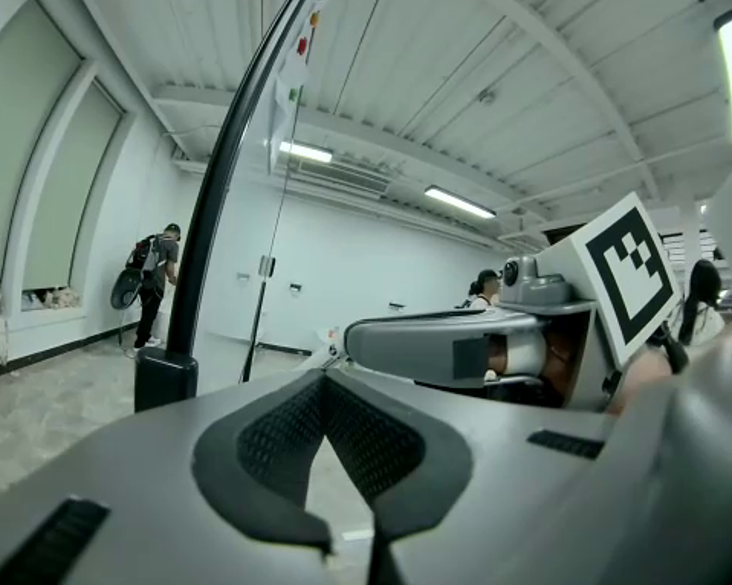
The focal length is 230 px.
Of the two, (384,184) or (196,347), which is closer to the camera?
(196,347)

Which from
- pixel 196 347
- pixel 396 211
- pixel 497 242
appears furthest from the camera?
pixel 497 242

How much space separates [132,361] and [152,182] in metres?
2.318

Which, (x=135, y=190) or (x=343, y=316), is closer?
(x=135, y=190)

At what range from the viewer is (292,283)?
11.711ft

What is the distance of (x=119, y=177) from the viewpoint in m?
1.435

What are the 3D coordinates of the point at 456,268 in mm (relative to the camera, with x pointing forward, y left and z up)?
(4665, -1843, 467)

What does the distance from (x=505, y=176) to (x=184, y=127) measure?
4.418 meters

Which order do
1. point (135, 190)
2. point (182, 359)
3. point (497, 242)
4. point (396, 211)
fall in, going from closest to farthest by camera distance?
point (182, 359) < point (135, 190) < point (396, 211) < point (497, 242)

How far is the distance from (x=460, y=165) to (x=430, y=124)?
763 millimetres

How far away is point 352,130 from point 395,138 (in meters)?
0.499

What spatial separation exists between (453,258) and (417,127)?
9.828ft

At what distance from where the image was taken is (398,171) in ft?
10.140

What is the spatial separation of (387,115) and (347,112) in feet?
1.357

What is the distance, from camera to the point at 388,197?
4006 millimetres

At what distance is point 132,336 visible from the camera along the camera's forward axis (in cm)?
210.6

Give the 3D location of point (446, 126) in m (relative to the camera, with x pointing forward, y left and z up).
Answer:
(1.988, -0.896, 1.654)

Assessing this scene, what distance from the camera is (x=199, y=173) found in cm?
286.0

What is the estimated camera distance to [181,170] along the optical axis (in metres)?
2.645

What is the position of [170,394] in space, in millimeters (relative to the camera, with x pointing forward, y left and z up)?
(103, 110, -65)

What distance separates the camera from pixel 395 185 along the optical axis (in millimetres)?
3503

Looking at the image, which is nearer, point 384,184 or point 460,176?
point 460,176

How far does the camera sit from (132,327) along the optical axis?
7.462 feet
